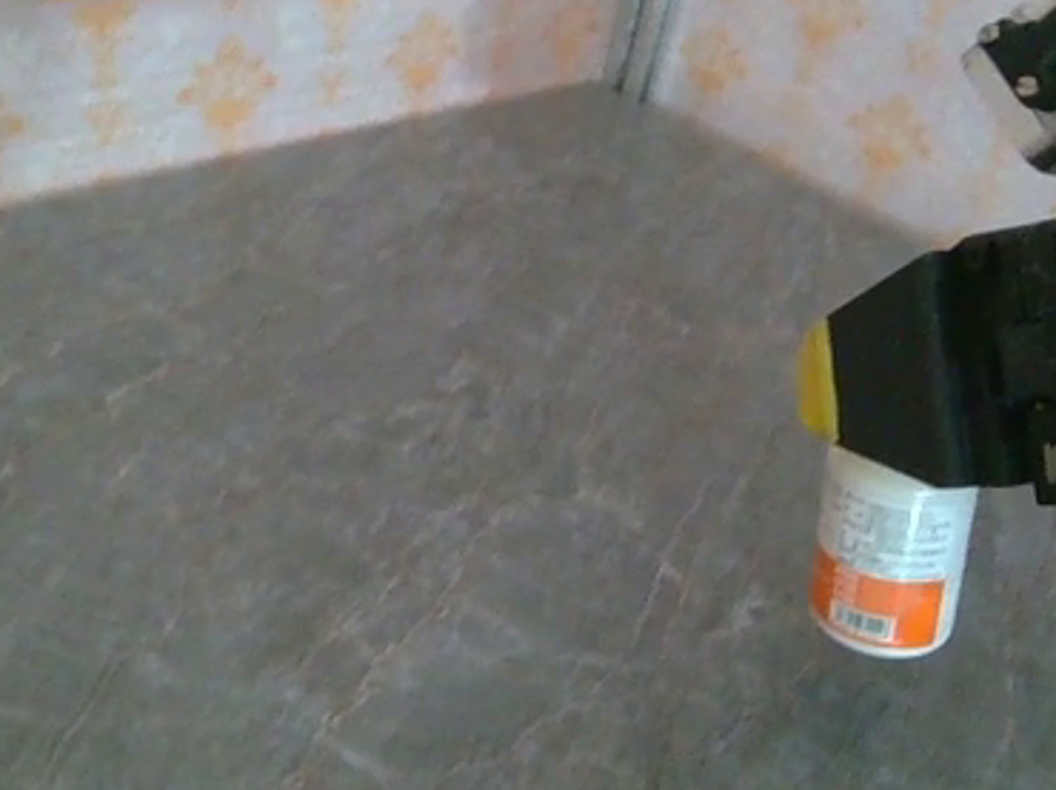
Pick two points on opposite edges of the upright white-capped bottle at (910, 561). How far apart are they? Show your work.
Actual size ≈ 4.3 cm
Edge pixels: (814, 545), (963, 570)
Size in the image = √((963 − 814)² + (570 − 545)²) = 151 px
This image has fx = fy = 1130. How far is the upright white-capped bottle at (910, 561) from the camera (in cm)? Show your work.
Distance = focal length × actual size ÷ size in the image = 1130 × 4.3 ÷ 151 = 32.2 cm
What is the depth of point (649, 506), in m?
0.429
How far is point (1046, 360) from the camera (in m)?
0.255
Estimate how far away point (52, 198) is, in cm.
54.3
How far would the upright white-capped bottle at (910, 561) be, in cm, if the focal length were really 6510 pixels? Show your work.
Distance = focal length × actual size ÷ size in the image = 6510 × 4.3 ÷ 151 = 185.4 cm
